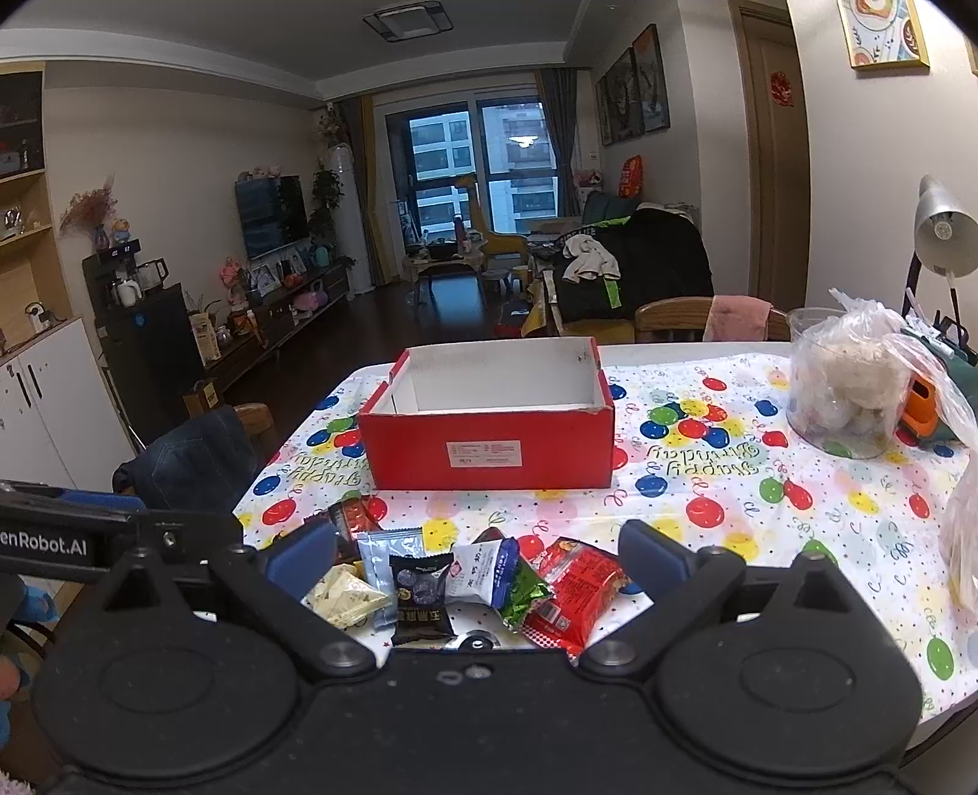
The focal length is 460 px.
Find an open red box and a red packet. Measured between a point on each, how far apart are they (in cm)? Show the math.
Open red box: at (489, 450), depth ≈ 49.4 cm
Red packet: at (572, 587), depth ≈ 35.1 cm
Offset across the image ≈ 12.3 cm
Depth offset = 49.4 − 35.1 = 14.3 cm
Distance = √(offset across the image² + depth offset²) = √(12.3² + 14.3²) = 18.9 cm
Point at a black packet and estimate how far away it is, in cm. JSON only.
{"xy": [422, 591], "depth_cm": 35.0}
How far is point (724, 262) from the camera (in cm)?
208.1
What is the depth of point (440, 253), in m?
3.574
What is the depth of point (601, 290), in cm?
206.9
